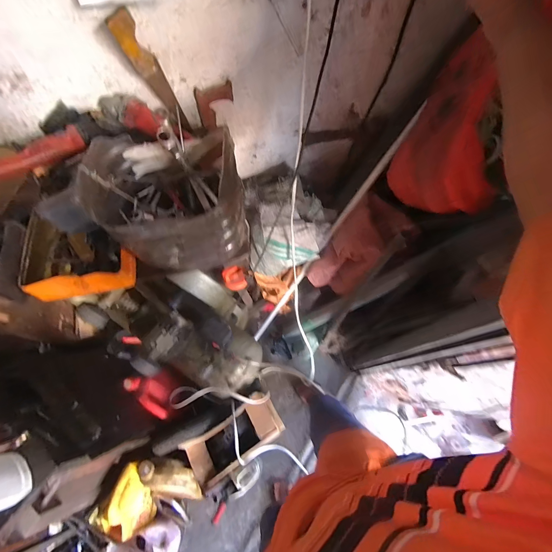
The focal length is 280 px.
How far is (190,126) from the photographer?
2.640 ft

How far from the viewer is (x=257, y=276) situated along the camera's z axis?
40.61 inches

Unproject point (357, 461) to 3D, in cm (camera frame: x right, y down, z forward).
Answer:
(13.9, 31.6, 47.1)

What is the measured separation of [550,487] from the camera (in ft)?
0.547

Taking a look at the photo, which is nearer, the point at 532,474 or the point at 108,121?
the point at 532,474

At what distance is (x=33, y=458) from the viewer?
2.039ft

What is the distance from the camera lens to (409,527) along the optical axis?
221 millimetres

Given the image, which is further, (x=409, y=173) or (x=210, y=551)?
(x=210, y=551)

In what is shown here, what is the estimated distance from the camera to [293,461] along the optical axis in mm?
1112

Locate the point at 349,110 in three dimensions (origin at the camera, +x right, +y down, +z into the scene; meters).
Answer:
(0.231, -0.521, 0.867)

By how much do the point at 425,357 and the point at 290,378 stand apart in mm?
755

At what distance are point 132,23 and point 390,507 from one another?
0.841 m

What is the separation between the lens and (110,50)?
629mm

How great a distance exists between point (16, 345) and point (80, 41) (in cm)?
111.3

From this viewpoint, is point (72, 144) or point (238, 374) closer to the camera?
point (72, 144)

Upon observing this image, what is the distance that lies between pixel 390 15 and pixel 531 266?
2.446 ft

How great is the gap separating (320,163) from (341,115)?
0.194m

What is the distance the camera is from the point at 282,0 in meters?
0.597

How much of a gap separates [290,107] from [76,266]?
2.369 feet

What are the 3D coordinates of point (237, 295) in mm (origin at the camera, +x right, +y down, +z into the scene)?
(-180, 90, 1300)

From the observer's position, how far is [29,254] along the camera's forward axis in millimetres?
618

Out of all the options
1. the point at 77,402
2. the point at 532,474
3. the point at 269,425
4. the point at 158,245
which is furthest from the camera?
the point at 269,425

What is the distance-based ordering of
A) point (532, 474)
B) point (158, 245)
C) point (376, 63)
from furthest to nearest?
point (376, 63), point (158, 245), point (532, 474)
